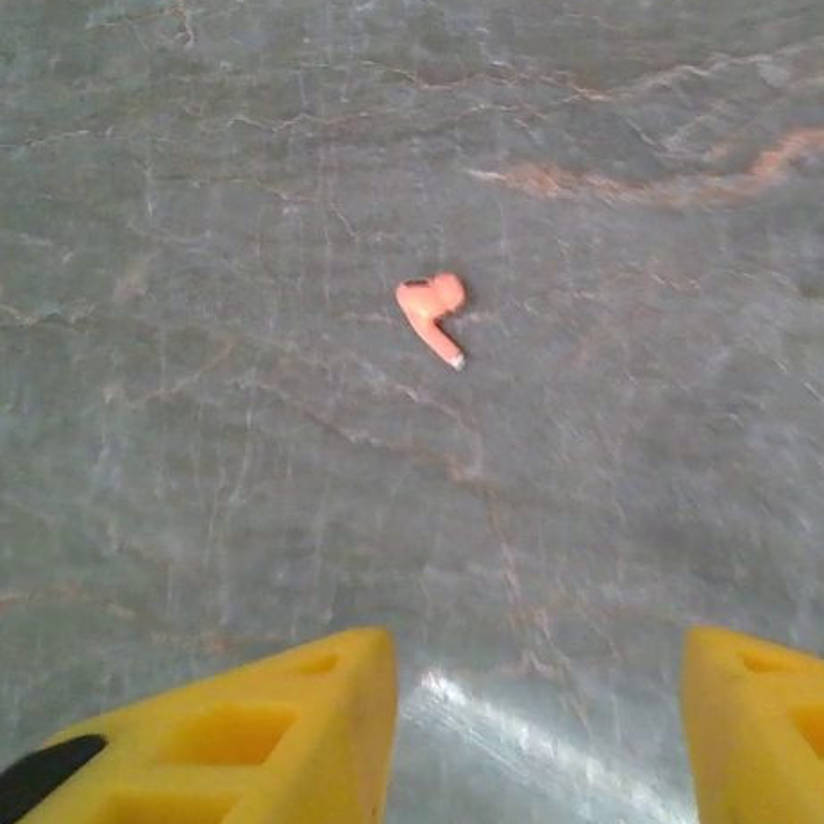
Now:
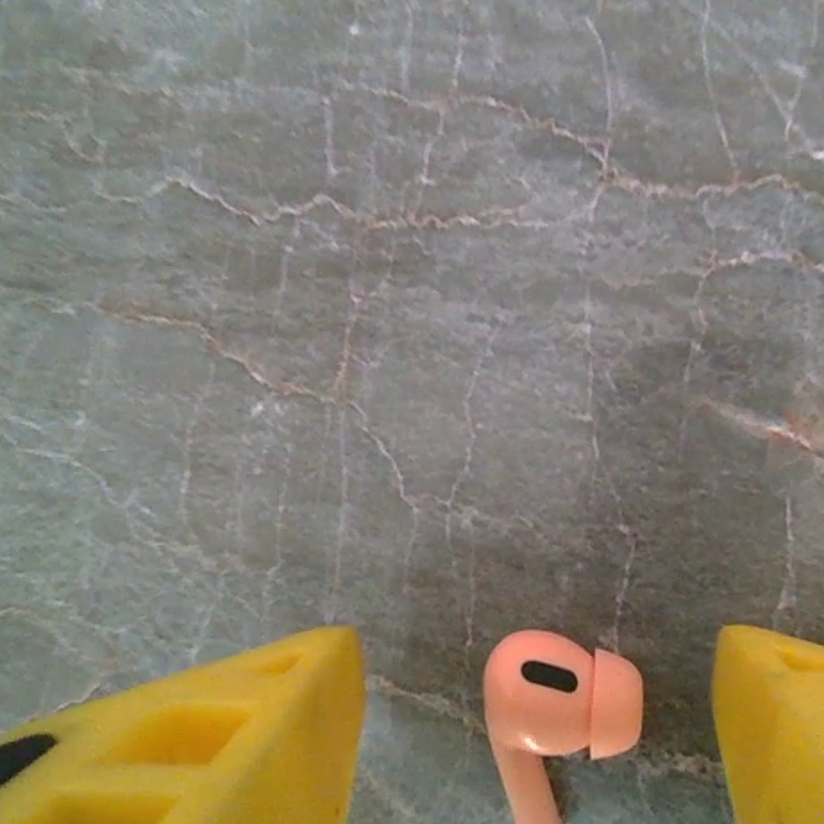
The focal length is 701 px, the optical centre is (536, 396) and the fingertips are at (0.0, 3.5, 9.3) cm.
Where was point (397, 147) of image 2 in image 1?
[331, 88]
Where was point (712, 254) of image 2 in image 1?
[460, 110]
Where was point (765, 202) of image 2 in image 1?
[478, 85]
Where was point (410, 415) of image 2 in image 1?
[349, 199]
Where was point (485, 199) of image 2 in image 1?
[369, 103]
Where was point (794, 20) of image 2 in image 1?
[480, 9]
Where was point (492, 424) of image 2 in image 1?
[383, 196]
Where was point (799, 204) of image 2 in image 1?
[491, 83]
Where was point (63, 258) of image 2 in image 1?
[190, 162]
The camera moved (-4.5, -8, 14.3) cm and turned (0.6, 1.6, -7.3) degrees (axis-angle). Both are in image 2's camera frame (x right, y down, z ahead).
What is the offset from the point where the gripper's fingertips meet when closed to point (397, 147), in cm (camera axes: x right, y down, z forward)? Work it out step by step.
In image 1: (331, 88)
Lens distortion: too large to triangulate
Depth by eye ~ 10.9 cm
Right of the camera = (x - centre x) * depth / focal length = (397 - 536) * 10.9 / 701 = -2.2 cm
Down from the camera = (y - centre y) * depth / focal length = (147 - 396) * 10.9 / 701 = -3.9 cm
From the fingertips = (right, down, depth) - fingertips = (-2.2, -3.9, 10.9) - (0.0, 3.5, 9.3) = (-2.2, -7.4, 1.6) cm
Between the fingers? no
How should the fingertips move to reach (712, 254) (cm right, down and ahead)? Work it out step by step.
In image 1: (460, 110)
Lens distortion: small
With the camera's turn undone = (460, 110) rotated by (-0.6, -1.6, 7.3) degrees = (477, 109)
Parallax in x = 477 - 712 = -235 px
Pixels from centre = 477 - 536 = -59 px
Depth = (focal length * move right - pixels from centre * move ahead) / parallax = (701 * (-4.5) - (-59) * 14.3) / (-235) = (-3154.5 - (-843.7)) / (-235) = -2310.8 / (-235) = 9.8 cm
Right of the camera = (x - centre x) * depth / focal length = (712 - 536) * 9.8 / 701 = 2.5 cm
Down from the camera = (y - centre y) * depth / focal length = (254 - 396) * 9.8 / 701 = -2.0 cm
From the fingertips = (right, down, depth) - fingertips = (2.5, -2.0, 9.8) - (0.0, 3.5, 9.3) = (2.5, -5.5, 0.5) cm
Between the fingers? no
